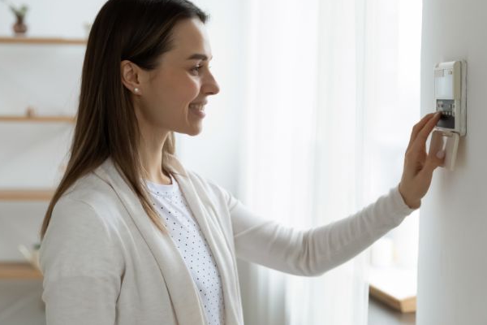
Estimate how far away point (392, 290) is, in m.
1.71
